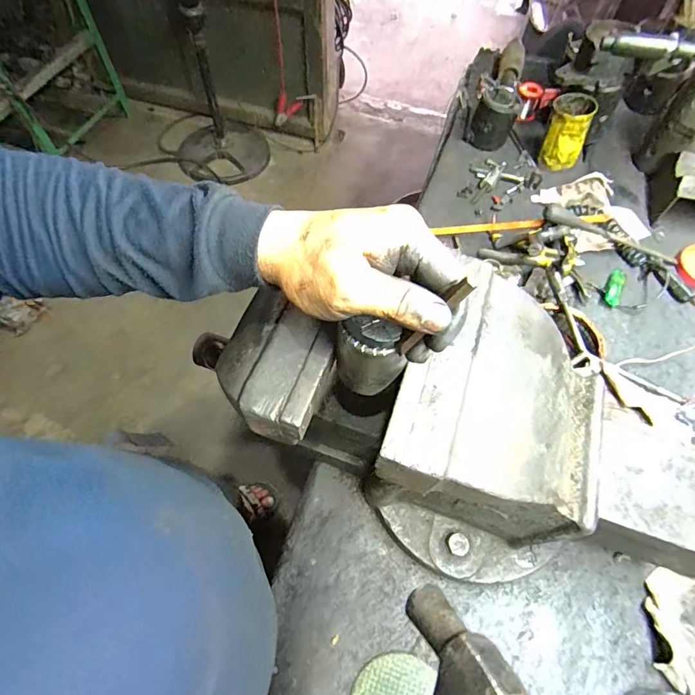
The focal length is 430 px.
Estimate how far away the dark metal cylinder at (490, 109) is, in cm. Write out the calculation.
Opposite edges: (503, 84), (485, 151)
Physical size: about 13.8 cm
Size in the image = sqrt((503 - 485)^2 + (151 - 84)^2) = 69 px
Distance from the camera = focal length * physical size / size in the image = 430 * 13.8 / 69 = 86.0 cm
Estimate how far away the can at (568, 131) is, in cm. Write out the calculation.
Opposite edges: (579, 92), (557, 171)
Physical size: about 15.5 cm
Size in the image = sqrt((579 - 557)^2 + (171 - 92)^2) = 82 px
Distance from the camera = focal length * physical size / size in the image = 430 * 15.5 / 82 = 81.3 cm
